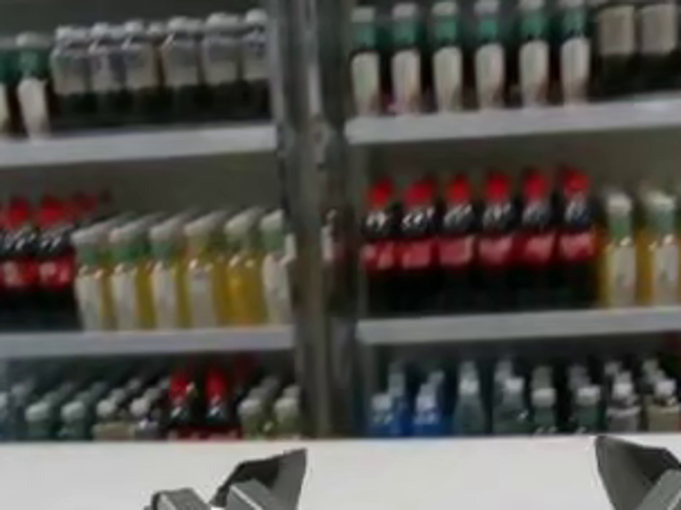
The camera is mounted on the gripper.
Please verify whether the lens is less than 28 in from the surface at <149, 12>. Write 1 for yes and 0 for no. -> 0
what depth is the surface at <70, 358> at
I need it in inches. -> The camera is 69.8 in from the surface at <70, 358>.
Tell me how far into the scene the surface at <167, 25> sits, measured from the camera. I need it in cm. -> 142.9 cm or so.
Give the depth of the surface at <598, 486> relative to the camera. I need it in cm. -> The depth is 51.3 cm.
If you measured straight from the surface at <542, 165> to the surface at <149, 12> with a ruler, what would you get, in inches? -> Best guess: 35.1 in.
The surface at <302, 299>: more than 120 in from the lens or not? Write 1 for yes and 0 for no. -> 0
